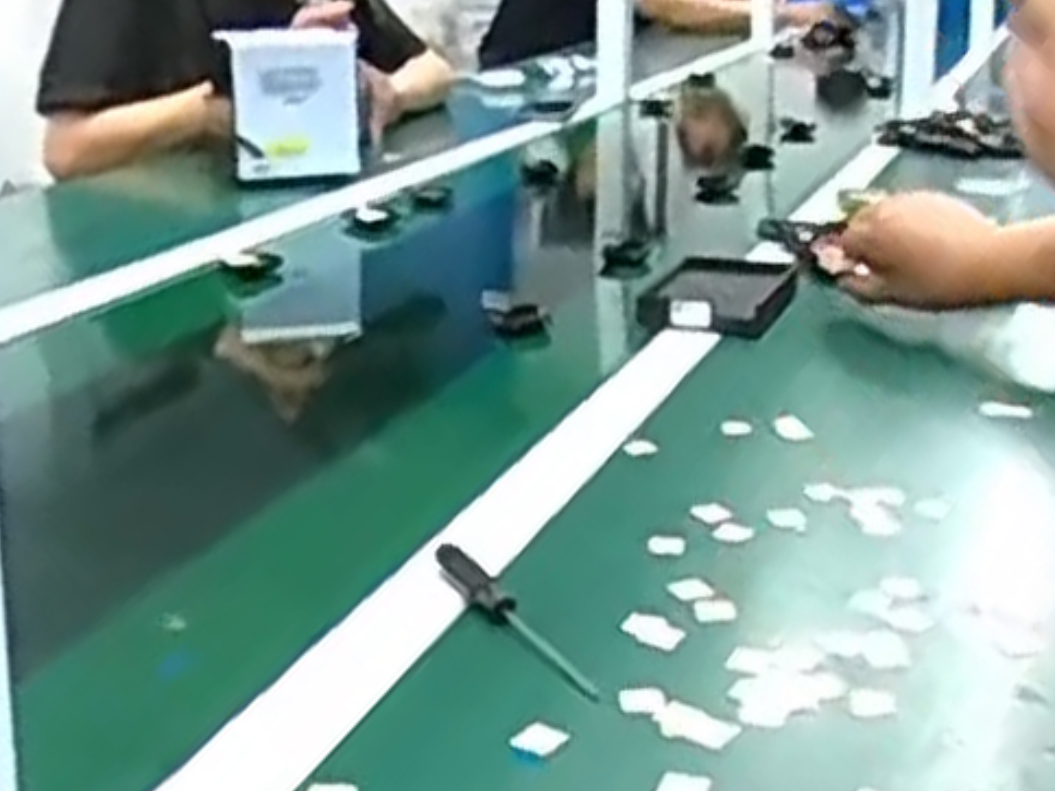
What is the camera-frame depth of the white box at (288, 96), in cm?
165.5
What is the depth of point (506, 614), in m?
0.664
